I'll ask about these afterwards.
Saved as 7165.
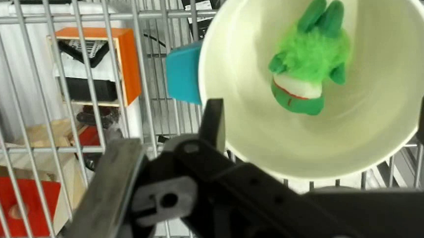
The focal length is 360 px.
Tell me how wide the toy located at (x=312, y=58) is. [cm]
4.4 centimetres
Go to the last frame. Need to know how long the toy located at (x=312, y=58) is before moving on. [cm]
6.4 centimetres
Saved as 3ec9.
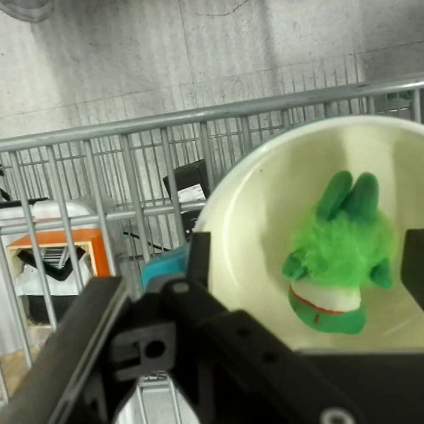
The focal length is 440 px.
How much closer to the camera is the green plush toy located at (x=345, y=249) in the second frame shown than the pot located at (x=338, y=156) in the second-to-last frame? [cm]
3.0 centimetres
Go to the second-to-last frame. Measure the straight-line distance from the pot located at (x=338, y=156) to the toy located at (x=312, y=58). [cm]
6.2 centimetres
